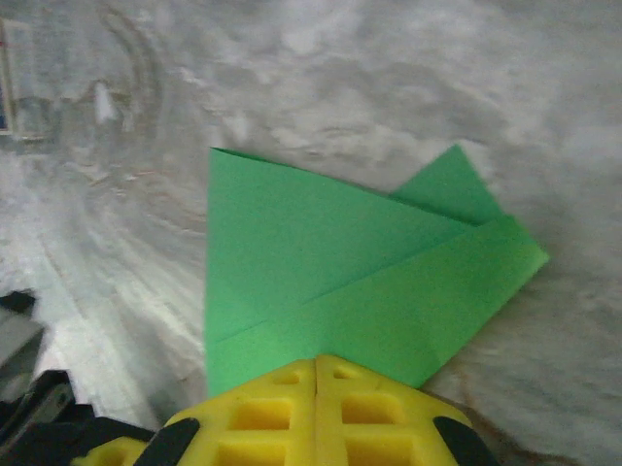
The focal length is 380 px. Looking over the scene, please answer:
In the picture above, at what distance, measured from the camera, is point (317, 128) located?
0.274ft

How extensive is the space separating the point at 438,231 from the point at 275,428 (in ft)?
0.158

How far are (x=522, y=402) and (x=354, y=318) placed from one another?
0.034 metres

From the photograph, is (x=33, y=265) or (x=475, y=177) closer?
(x=475, y=177)

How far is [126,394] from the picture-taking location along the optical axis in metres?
0.229

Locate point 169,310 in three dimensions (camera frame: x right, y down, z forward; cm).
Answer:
(-6.0, 3.2, 15.9)

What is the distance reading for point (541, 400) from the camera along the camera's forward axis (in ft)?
0.199

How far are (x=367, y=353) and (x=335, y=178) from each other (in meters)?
0.038

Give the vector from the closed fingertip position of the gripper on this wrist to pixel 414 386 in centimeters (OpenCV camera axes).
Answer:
(1.9, -0.5, -1.8)

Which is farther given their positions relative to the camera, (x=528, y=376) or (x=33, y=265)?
(x=33, y=265)

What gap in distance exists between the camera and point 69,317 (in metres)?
0.305

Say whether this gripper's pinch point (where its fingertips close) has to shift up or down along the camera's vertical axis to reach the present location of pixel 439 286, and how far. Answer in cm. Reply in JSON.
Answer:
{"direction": "up", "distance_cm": 2.6}

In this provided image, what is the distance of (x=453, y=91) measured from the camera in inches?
2.42

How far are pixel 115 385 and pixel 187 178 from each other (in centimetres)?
18.6

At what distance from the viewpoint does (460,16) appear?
0.193ft

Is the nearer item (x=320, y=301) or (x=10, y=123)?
(x=320, y=301)

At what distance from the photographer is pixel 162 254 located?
0.154 m

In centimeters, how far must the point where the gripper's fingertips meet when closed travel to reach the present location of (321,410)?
2.8

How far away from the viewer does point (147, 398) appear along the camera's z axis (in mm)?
202

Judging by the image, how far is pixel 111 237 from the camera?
195mm

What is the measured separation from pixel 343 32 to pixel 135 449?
6.53 inches

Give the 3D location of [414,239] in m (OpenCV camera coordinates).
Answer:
(0.019, 0.001, 0.069)

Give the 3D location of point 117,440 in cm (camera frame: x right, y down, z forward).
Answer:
(-7.9, 8.3, 15.1)

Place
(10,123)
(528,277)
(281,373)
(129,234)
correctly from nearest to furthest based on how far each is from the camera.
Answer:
(528,277)
(281,373)
(129,234)
(10,123)

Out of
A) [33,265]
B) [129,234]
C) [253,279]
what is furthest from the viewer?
[33,265]

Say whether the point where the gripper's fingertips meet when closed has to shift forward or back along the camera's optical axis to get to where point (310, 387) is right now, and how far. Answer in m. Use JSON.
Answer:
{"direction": "back", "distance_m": 0.019}

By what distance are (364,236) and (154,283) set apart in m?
0.122
